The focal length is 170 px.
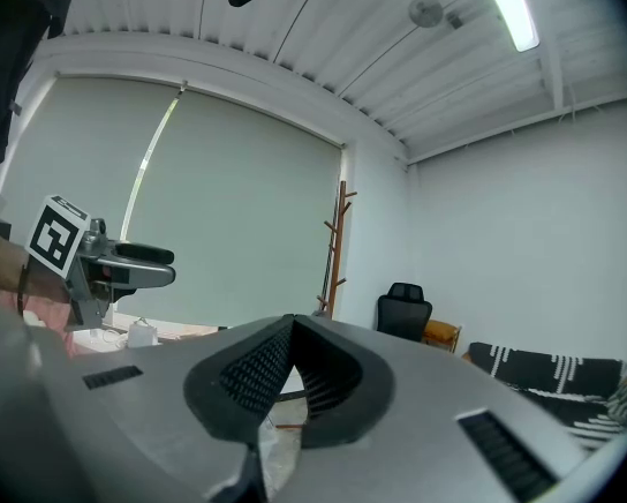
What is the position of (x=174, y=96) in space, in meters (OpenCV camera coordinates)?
(-1.304, -1.469, 0.970)

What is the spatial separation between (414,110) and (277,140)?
5.544 ft

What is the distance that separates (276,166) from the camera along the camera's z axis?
1555mm

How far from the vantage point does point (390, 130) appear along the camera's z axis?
2019mm

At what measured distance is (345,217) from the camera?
1.784m

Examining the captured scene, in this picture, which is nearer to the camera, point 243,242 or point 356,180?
point 243,242

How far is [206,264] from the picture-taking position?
1.259m

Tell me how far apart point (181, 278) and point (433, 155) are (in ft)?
10.758

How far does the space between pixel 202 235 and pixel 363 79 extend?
2195mm

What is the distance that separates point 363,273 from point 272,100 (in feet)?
6.664

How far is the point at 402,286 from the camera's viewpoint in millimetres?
1813

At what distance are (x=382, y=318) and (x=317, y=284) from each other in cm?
79.4

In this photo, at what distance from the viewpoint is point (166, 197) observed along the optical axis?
106.3cm

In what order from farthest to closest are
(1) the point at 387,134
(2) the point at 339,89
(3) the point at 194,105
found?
(1) the point at 387,134 > (2) the point at 339,89 > (3) the point at 194,105

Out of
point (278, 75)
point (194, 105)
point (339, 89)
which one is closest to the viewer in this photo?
point (194, 105)

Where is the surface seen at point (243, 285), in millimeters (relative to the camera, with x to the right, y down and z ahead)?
(-594, 302, 1422)

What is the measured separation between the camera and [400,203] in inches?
87.97

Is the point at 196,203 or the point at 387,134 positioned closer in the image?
the point at 196,203

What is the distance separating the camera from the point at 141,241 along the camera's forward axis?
97.2cm

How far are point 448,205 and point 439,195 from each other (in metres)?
0.206

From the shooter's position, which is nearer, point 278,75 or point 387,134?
point 278,75

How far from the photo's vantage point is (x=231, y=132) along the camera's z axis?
4.273 ft

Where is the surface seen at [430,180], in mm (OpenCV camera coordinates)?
(1692, -966, 2149)
